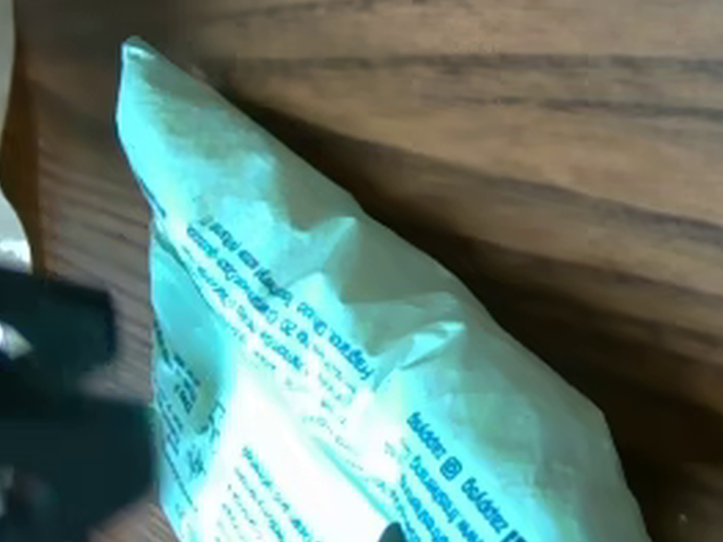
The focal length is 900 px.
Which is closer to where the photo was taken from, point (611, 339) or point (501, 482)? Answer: Point (501, 482)
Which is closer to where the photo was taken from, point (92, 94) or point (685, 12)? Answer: Point (685, 12)
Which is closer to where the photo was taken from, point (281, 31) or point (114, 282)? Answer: Point (281, 31)
